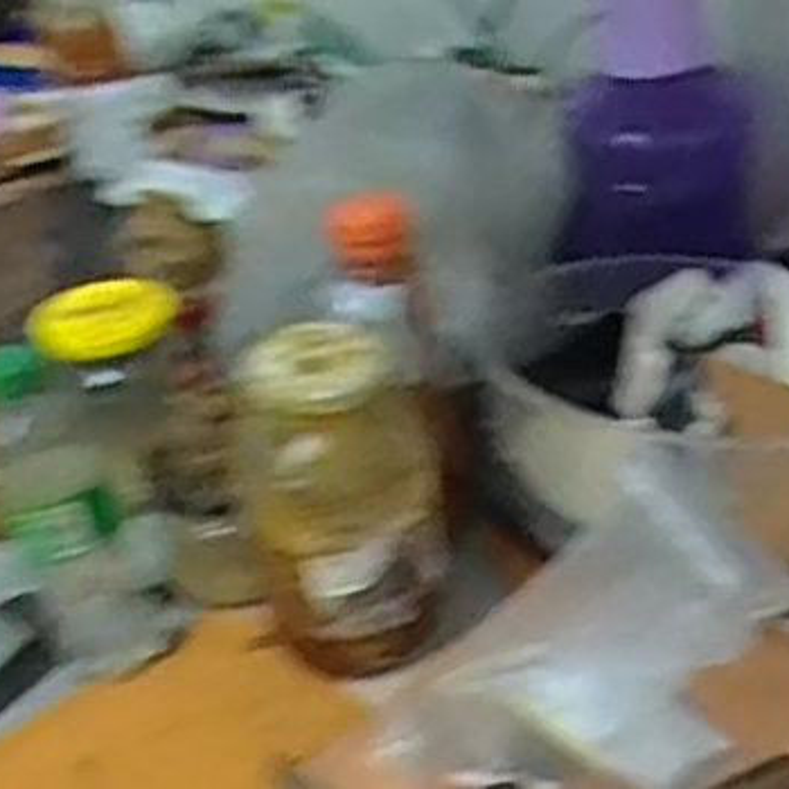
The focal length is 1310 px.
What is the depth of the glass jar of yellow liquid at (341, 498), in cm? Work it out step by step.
Endpoints: (308, 319), (380, 673)
Physical span ≈ 18.4 cm
Span in the image = √((380 − 308)² + (673 − 319)²) = 361 px
Distance from the camera = focal length × physical span ÷ span in the image = 1310 × 18.4 ÷ 361 = 66.8 cm
